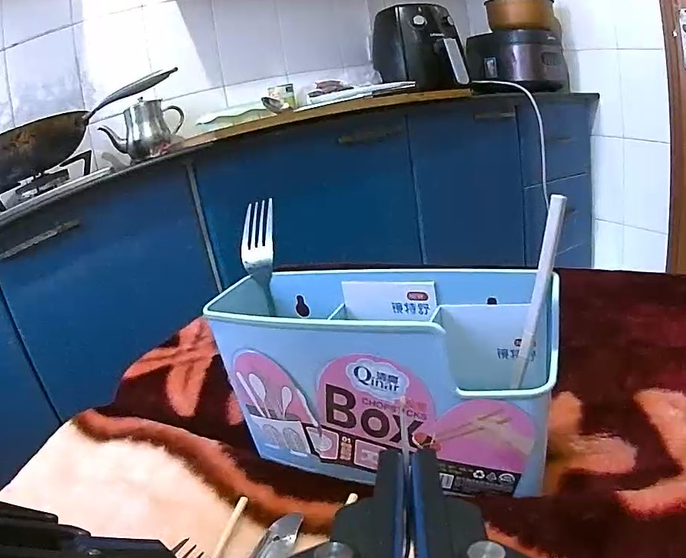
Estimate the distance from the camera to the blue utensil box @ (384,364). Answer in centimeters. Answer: In this image, the depth of the blue utensil box @ (384,364) is roughly 21.1 cm.
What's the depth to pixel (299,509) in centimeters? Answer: Along the camera's viewing axis, pixel (299,509) is 23.6 cm out.
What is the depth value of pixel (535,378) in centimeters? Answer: The camera sees pixel (535,378) at a depth of 23.8 cm.
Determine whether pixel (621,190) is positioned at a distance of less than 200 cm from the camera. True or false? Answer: true
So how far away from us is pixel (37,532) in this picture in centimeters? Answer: The range from the camera to pixel (37,532) is 17.6 cm.
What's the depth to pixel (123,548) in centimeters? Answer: The estimated depth of pixel (123,548) from the camera is 17.9 cm.
